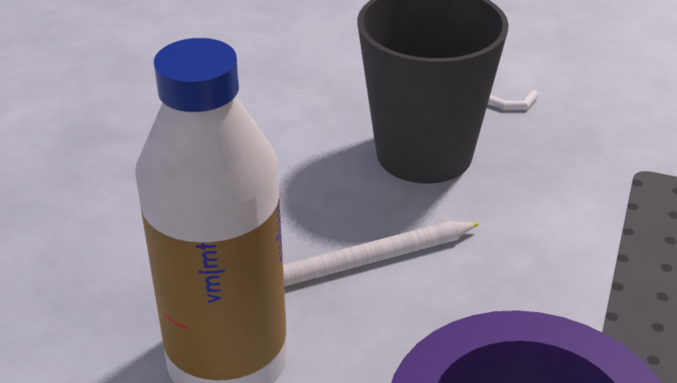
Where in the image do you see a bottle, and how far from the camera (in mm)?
(212,223), 383 mm

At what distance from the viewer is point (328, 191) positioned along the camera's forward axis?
0.562 m

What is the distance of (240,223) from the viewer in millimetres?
388

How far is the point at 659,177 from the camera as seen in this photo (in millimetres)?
570

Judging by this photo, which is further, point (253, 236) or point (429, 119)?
point (429, 119)

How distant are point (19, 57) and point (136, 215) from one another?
19.1 cm

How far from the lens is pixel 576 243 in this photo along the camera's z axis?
0.528m

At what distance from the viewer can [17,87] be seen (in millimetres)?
644

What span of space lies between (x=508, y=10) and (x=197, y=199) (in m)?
0.402

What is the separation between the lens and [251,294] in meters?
0.413

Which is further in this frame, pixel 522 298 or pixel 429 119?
pixel 429 119

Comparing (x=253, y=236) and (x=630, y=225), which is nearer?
(x=253, y=236)

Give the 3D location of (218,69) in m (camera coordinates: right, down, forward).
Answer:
(-0.043, -0.043, 0.363)

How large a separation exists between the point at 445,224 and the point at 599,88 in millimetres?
178

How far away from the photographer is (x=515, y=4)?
2.375 ft

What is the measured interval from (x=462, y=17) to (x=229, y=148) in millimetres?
232

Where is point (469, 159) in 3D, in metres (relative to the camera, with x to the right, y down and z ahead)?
(0.074, -0.018, 0.571)

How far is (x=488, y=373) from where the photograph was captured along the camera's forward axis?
42.2 centimetres
